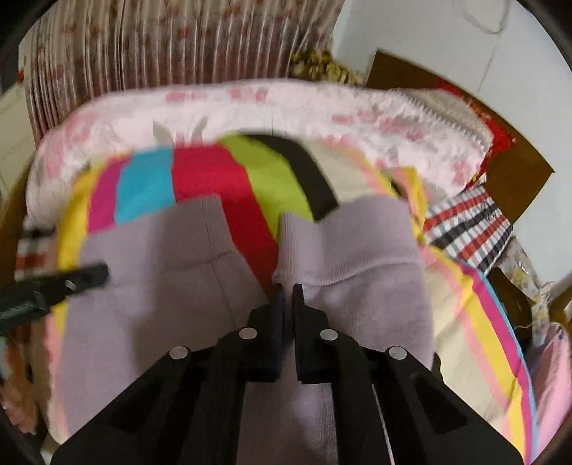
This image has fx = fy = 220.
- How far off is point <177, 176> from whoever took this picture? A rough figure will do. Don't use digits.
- Seven inches
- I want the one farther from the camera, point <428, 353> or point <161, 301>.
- Point <161, 301>
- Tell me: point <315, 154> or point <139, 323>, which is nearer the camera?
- Point <139, 323>
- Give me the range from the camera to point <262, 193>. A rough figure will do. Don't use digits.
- Seven inches
